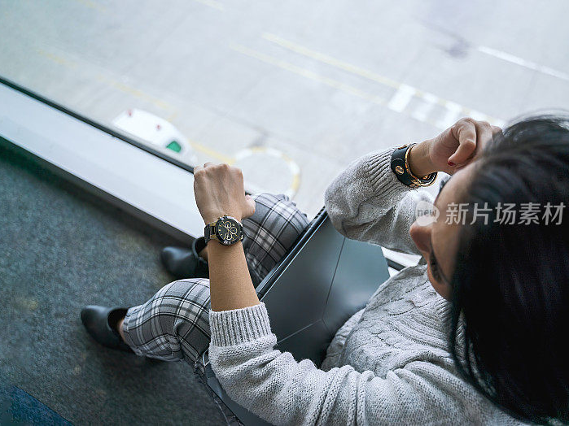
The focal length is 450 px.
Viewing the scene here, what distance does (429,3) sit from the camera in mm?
1771

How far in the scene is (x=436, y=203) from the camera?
50 cm

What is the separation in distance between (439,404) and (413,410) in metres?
0.03

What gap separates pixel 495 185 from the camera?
410 millimetres

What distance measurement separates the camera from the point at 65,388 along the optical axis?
1.08 meters

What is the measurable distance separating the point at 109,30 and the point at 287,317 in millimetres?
1783

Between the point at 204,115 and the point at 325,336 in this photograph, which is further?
the point at 204,115

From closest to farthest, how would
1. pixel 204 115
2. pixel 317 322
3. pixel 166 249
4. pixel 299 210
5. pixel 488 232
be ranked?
pixel 488 232 < pixel 317 322 < pixel 299 210 < pixel 166 249 < pixel 204 115

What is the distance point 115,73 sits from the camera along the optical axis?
1.91 m

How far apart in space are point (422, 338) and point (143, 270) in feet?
2.92

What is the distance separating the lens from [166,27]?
80.2 inches

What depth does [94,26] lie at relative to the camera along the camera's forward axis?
1.99 metres

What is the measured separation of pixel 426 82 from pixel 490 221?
1.33m

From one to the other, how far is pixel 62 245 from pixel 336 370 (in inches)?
39.3

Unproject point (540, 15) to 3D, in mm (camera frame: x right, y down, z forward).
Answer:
(869, -673, 1541)

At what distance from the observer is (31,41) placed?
1896mm

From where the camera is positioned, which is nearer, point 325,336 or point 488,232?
point 488,232

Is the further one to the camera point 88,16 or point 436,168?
point 88,16

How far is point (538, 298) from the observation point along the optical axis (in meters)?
0.40

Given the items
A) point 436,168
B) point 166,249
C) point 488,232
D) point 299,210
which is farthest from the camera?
point 166,249

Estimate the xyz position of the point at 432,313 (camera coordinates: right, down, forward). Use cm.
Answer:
(21, 14, 63)

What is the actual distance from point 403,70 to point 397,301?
1.21 metres

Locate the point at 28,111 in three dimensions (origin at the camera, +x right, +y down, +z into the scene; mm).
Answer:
(-875, -347, 1497)
